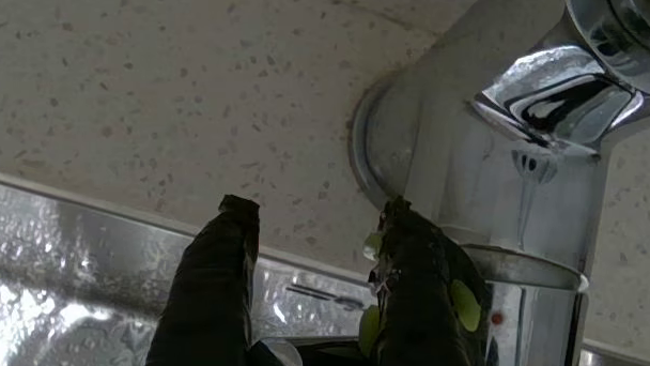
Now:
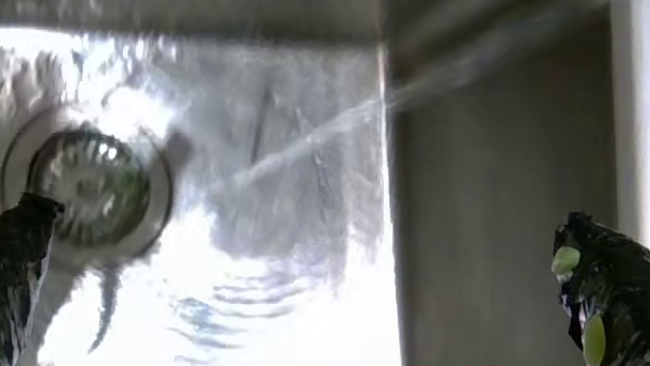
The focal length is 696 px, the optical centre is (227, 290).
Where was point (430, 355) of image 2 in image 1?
out of view
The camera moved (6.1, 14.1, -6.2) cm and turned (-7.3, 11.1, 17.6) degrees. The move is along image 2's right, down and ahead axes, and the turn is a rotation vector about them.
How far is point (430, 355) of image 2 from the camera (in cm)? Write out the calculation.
In image 1: out of view, so can't triangulate
Depth by eye ≈ 49.8 cm
